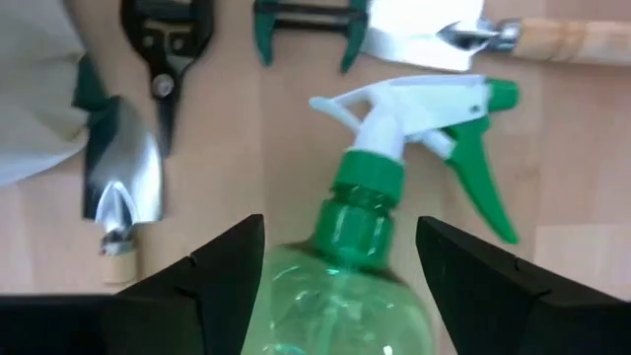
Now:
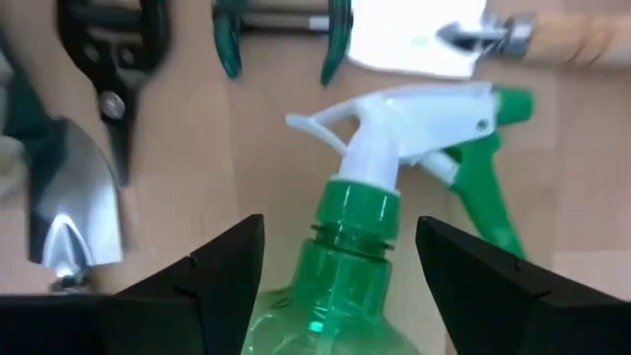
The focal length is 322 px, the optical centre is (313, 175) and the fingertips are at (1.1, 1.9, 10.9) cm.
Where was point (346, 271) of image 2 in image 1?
[357, 227]
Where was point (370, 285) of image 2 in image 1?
[378, 238]
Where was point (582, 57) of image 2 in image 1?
[558, 56]
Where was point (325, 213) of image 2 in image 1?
[342, 178]
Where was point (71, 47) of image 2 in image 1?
[132, 36]
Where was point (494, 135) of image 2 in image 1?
[485, 118]
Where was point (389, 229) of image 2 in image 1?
[395, 191]
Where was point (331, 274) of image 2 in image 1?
[344, 229]
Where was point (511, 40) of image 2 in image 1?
[501, 40]
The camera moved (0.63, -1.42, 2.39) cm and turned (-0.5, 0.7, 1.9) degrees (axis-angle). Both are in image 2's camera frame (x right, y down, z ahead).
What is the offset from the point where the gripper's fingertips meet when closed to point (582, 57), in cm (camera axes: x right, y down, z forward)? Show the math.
In image 1: (558, 56)
Lens distortion: small
Corrected for the turn = (558, 56) rotated by (0.5, -0.7, -1.9) degrees = (549, 46)
Shift in x = 549 - 582 = -33 px
Pixels from centre = 549 - 313 = 236 px
Depth = (focal length * move right - pixels from centre * move ahead) / shift = (322 * 0.63 - 236 * 2.39) / (-33) = (202.86 - 564.04) / (-33) = -361.18 / (-33) = 10.9 cm
Right of the camera = (x - centre x) * depth / focal length = (582 - 313) * 10.9 / 322 = 9.1 cm
Down from the camera = (y - centre y) * depth / focal length = (57 - 175) * 10.9 / 322 = -4.0 cm
Offset = (right, down, depth) - fingertips = (9.1, -4.0, 10.9) - (1.1, 1.9, 10.9) = (8.0, -5.9, 0.0) cm
Between the fingers? no
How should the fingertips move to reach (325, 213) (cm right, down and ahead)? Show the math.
In image 1: (342, 178)
Lens distortion: small
Corrected for the turn = (342, 178) rotated by (0.5, -0.7, -1.9) degrees = (338, 174)
Shift in y = 174 - 213 = -39 px
Pixels from centre = 174 - 175 = -1 px
Depth = (focal length * move down - pixels from centre * move ahead) / shift = (322 * (-1.42) - (-1) * 2.39) / (-39) = (-457.24 - (-2.39)) / (-39) = -454.85 / (-39) = 11.7 cm
Right of the camera = (x - centre x) * depth / focal length = (325 - 313) * 11.7 / 322 = 0.4 cm
Down from the camera = (y - centre y) * depth / focal length = (213 - 175) * 11.7 / 322 = 1.4 cm
Offset = (right, down, depth) - fingertips = (0.4, 1.4, 11.7) - (1.1, 1.9, 10.9) = (-0.7, -0.5, 0.8) cm
Between the fingers? maybe
